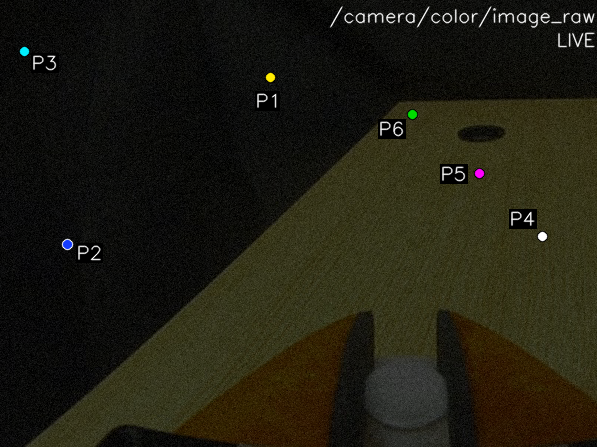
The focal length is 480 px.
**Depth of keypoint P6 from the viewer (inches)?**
24.7

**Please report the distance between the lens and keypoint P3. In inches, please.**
15.8

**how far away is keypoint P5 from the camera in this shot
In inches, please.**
17.4

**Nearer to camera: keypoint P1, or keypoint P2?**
keypoint P2

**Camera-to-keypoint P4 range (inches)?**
12.8

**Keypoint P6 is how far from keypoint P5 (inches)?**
8.7

